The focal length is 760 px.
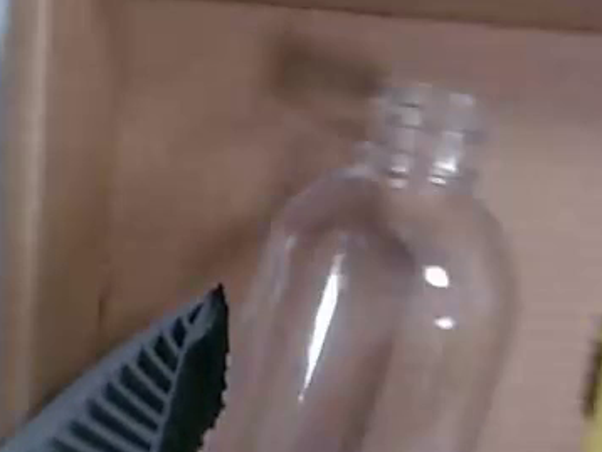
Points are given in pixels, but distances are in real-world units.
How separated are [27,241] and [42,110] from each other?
16mm

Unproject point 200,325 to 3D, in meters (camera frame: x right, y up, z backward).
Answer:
(-0.015, -0.015, -0.116)

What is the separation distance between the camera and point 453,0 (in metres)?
0.126

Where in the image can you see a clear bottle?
(385, 294)

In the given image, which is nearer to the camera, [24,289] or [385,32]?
[24,289]

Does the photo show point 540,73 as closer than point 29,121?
No

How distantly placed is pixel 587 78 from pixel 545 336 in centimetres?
5.1

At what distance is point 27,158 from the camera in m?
0.088

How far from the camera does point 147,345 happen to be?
0.110m

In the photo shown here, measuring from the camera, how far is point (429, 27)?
143 mm

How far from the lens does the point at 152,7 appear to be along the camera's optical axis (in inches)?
5.34

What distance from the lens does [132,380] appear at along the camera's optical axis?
0.105 metres

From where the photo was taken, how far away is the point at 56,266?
10.2 centimetres

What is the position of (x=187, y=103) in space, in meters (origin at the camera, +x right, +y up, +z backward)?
(-0.021, 0.023, -0.138)

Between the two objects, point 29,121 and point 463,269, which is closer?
point 29,121

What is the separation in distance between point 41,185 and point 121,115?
0.158ft

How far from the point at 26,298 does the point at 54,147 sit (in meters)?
0.019

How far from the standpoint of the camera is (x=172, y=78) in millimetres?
137
